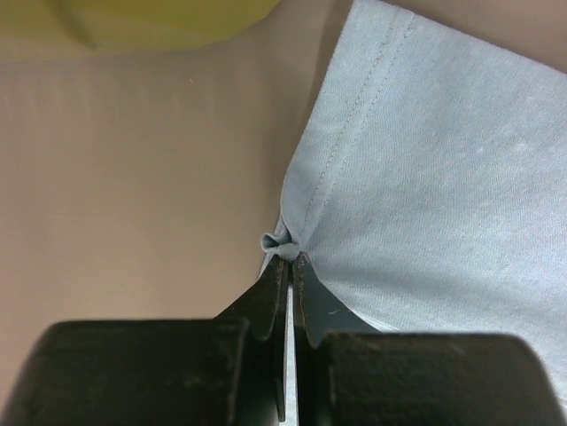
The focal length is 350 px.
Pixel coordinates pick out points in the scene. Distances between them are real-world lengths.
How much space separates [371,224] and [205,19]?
0.108 m

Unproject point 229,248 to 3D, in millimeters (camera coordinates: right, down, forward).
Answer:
(-31, 18, 184)

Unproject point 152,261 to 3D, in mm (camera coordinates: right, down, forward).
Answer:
(-78, 27, 198)

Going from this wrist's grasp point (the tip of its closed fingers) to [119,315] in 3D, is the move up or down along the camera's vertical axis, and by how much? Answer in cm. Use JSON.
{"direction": "down", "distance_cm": 4.6}

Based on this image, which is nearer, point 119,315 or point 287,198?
point 287,198

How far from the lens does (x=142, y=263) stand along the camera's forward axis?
200 millimetres

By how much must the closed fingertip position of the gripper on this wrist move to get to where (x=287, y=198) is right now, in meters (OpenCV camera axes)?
(-0.001, -0.026, 0.011)

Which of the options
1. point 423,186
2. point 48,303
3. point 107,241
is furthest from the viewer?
point 48,303

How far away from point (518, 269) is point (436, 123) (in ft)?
0.237

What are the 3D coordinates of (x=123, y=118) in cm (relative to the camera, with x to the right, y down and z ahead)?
(-8.2, -4.7, 17.0)

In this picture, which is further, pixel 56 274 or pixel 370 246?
pixel 56 274

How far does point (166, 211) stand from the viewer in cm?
18.4

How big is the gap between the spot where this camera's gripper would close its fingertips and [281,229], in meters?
0.021

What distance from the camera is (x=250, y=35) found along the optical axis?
5.67 inches

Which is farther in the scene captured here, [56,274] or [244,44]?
[56,274]

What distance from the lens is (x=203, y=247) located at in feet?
0.614

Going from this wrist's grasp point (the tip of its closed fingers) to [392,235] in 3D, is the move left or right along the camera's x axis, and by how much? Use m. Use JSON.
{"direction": "right", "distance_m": 0.045}

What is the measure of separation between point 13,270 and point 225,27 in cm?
21.2

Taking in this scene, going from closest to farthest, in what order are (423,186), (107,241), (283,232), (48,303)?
(423,186)
(283,232)
(107,241)
(48,303)

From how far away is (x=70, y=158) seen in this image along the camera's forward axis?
18.5 centimetres

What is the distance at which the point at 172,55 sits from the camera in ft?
0.505

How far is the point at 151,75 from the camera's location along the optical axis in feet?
0.523

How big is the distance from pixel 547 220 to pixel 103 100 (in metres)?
0.207

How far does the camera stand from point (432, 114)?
0.136m

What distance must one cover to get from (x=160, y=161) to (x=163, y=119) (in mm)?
21

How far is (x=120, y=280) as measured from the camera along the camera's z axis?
209 millimetres

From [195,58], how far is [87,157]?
8.3 centimetres
